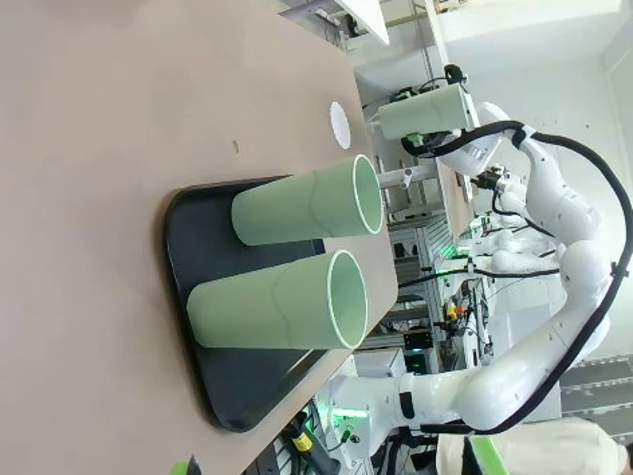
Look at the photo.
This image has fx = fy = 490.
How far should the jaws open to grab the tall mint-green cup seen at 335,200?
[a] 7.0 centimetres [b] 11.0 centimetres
a

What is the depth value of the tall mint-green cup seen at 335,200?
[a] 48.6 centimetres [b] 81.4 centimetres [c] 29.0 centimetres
a

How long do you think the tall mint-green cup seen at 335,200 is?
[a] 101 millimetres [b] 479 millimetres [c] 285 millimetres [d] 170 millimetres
d

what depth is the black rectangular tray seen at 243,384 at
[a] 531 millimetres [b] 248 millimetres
a

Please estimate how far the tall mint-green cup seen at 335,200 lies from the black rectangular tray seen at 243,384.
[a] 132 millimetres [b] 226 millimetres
b

